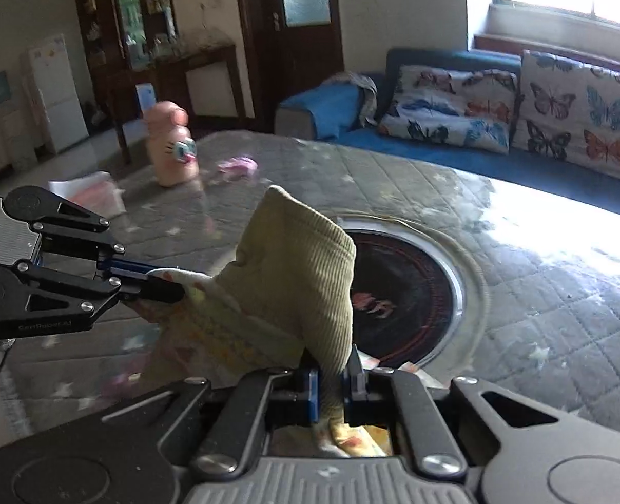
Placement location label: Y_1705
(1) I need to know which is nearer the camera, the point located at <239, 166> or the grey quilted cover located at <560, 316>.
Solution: grey quilted cover
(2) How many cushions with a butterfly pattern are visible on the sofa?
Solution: Two cushions
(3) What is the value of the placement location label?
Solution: Y_1705
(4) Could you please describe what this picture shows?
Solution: Two black robotic grippers hold a pale, patterned fabric item with a ribbed olive section above a covered table in a living room.
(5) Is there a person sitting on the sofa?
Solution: No
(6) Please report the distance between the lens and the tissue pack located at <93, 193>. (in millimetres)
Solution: 594
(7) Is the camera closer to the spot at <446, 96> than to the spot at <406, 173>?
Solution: nope
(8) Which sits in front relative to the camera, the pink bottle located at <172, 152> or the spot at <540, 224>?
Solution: spot at <540, 224>
